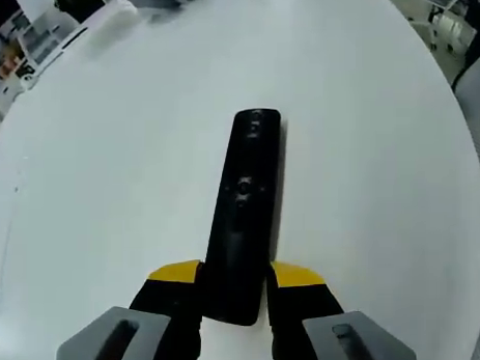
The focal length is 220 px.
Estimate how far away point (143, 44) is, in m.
0.32
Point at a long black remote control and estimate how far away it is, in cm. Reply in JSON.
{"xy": [232, 272], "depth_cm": 10.4}
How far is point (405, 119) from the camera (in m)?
0.15
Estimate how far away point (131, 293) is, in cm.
12.6
